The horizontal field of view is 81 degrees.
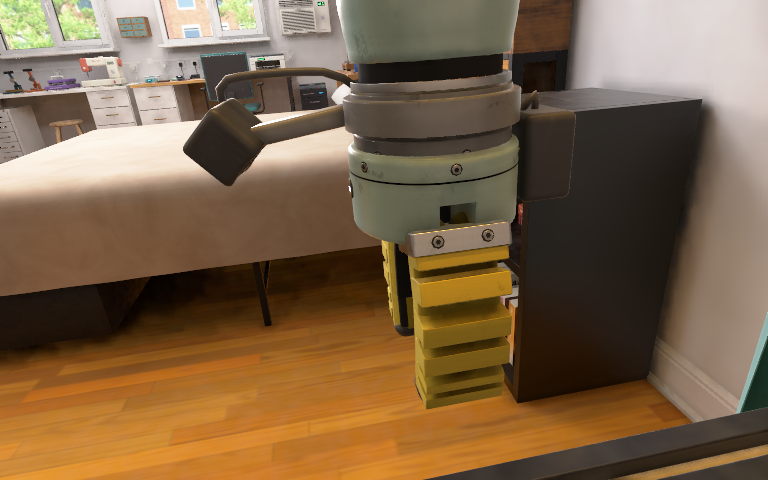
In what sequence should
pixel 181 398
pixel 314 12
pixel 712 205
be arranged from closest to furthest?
1. pixel 712 205
2. pixel 181 398
3. pixel 314 12

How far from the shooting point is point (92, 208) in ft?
4.53

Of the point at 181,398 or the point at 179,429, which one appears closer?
the point at 179,429

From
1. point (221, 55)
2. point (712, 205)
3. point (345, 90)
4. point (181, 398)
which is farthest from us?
point (221, 55)

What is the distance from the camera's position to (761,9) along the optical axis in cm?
85.2

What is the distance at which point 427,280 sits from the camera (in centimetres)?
16.7

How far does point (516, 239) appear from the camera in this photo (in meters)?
1.25

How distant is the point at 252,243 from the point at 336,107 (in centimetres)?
139.8

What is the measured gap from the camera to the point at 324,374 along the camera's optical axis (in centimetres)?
138.4

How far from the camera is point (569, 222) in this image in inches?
40.72

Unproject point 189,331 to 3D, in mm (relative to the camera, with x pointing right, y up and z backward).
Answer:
(-712, -335, -1659)

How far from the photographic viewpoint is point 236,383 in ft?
4.51

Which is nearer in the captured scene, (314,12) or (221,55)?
(221,55)

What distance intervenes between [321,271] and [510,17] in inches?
75.92

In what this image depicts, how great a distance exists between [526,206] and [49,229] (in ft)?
4.55

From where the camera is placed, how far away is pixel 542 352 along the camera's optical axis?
116.5 cm

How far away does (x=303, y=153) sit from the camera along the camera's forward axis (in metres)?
1.55

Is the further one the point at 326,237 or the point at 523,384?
the point at 326,237

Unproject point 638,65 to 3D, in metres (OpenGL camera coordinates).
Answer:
(0.662, 0.454, -1.178)

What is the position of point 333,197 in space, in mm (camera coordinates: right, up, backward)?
(-167, 141, -1501)

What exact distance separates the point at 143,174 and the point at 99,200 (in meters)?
0.15

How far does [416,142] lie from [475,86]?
27mm

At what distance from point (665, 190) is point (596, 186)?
0.592ft
